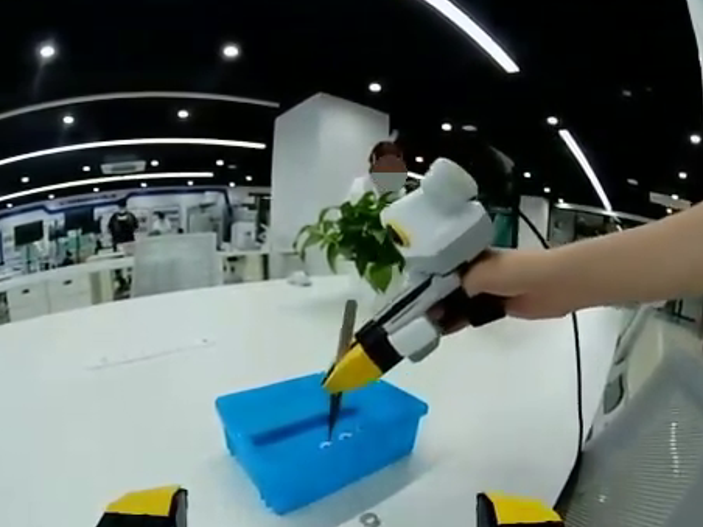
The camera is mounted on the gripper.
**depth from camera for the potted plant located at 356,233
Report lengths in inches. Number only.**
31.1

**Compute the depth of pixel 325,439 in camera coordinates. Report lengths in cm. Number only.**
29.1

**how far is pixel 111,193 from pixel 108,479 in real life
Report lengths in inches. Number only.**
209.3

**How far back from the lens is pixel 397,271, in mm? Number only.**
787

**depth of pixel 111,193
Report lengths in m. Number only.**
4.006

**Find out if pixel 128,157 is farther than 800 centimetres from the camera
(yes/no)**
No

